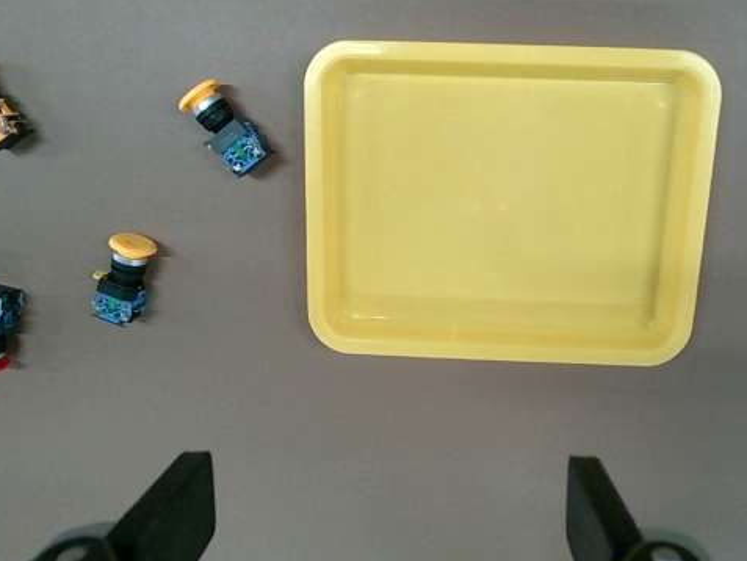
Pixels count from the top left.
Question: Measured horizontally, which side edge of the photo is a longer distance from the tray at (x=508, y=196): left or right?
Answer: left

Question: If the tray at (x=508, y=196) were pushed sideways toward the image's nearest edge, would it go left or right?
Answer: right

